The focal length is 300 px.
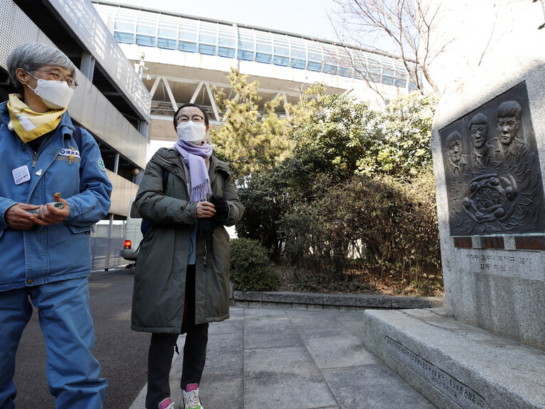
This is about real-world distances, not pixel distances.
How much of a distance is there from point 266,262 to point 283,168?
3386 mm

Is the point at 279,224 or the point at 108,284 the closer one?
the point at 279,224

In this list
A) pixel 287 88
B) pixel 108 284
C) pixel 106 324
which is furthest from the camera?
pixel 287 88

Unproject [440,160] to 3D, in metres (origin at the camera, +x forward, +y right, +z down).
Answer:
(3.29, 1.87, -0.49)

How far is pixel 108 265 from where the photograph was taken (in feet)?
43.4

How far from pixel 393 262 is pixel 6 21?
33.3 feet

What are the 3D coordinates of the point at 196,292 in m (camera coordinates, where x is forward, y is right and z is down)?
(1.91, -0.47, 0.55)

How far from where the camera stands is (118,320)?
483cm

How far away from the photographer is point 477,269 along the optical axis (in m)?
2.64

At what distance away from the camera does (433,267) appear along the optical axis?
5538 mm

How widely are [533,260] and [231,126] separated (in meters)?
9.51

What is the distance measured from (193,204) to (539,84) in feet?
8.51

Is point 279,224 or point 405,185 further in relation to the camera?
point 279,224

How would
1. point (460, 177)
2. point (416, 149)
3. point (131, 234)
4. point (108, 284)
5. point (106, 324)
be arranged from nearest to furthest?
point (460, 177) → point (106, 324) → point (416, 149) → point (108, 284) → point (131, 234)

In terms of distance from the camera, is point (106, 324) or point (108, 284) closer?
point (106, 324)

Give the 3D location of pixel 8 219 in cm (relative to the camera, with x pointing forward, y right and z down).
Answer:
(141, -116, 7)

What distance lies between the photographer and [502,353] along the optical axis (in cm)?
191

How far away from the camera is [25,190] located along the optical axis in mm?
1529

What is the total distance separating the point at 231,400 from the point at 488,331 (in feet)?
7.06

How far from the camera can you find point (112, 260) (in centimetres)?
1368

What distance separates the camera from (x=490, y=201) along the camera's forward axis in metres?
2.55

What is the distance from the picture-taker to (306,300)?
499cm

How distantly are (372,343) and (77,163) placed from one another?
112 inches
